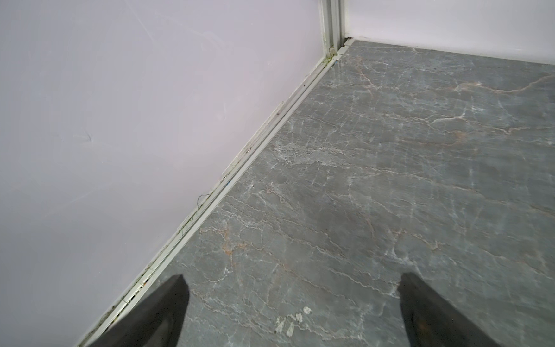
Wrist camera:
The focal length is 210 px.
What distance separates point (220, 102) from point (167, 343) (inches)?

Approximately 11.3 in.

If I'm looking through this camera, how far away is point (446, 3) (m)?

Approximately 0.307 m.

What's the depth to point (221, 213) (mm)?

Approximately 287 mm.

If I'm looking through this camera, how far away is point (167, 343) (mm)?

Approximately 87 mm.

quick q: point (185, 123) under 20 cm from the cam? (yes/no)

No.

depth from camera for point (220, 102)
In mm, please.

Approximately 321 mm.

